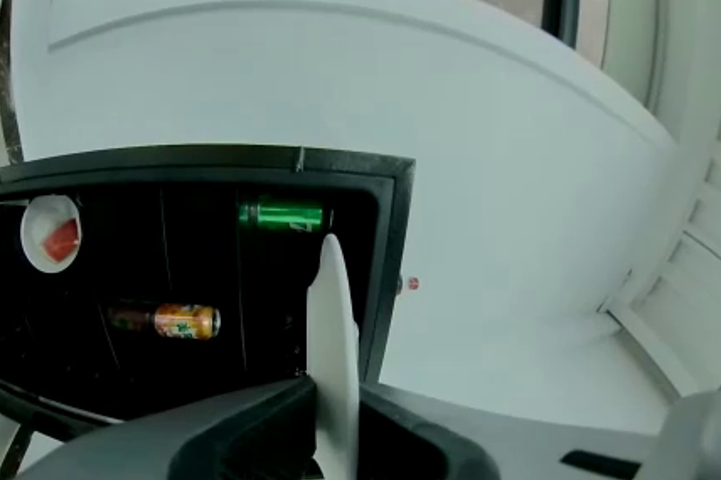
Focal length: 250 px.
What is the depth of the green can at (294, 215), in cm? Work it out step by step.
Physical size ≈ 13.1 cm
Endpoints: (239, 211), (328, 218)
Size in the image = √((328 − 239)² + (218 − 211)²) = 89 px
Distance = focal length × physical size / size in the image = 250 × 13.1 / 89 = 36.8 cm
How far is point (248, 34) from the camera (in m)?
0.410
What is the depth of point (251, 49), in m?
0.426
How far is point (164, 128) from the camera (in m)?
0.443
